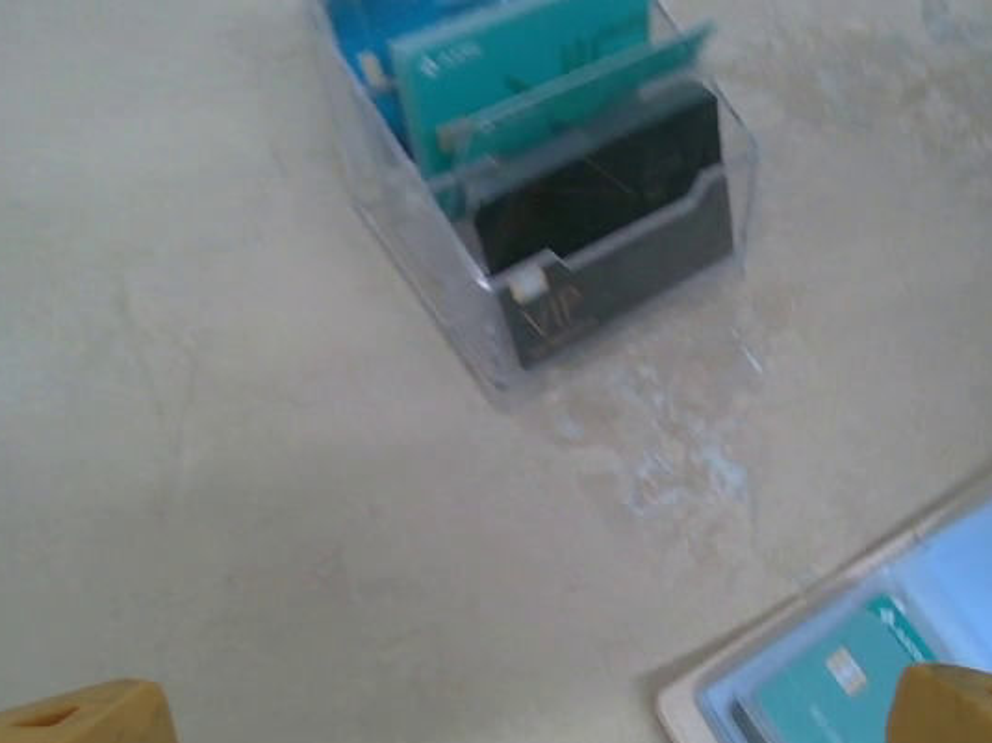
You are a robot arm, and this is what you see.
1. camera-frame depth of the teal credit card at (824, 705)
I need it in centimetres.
19.9 cm from the camera.
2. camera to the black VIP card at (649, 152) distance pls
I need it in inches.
8.5 in or so.
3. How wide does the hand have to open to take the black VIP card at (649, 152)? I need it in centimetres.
I'd put it at 2.9 cm.
